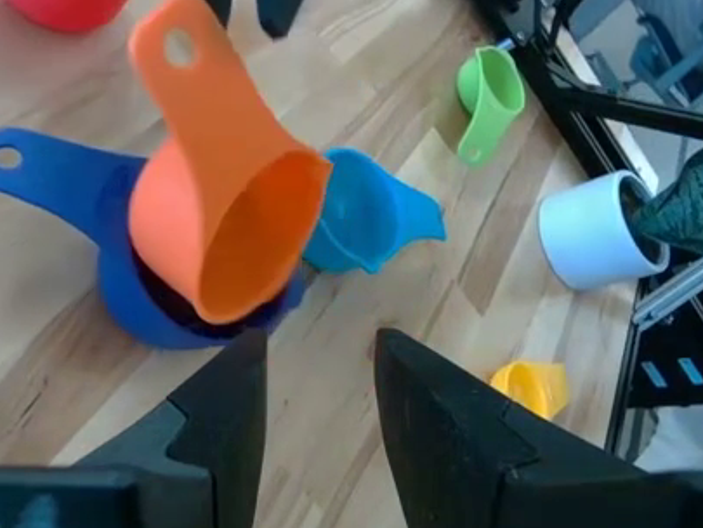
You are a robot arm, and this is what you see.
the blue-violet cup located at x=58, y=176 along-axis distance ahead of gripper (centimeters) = 12.5
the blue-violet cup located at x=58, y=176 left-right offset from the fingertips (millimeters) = 98 to the left
